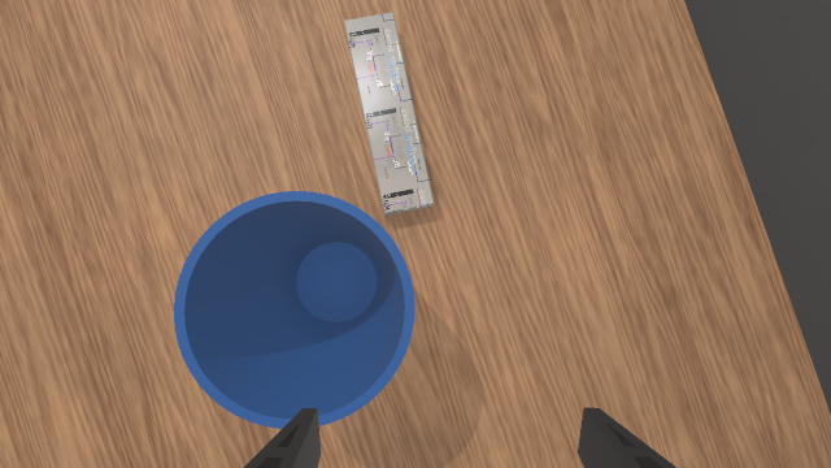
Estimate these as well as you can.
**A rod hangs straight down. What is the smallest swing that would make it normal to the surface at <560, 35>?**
0°

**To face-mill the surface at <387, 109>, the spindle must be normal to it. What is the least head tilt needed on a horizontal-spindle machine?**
90°

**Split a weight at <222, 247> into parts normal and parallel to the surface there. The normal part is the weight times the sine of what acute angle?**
2°

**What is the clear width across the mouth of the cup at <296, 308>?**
8.4 cm

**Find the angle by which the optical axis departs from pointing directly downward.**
4°

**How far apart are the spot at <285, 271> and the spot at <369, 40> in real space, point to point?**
16.0 cm

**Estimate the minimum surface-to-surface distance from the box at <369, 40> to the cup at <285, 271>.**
2.1 cm

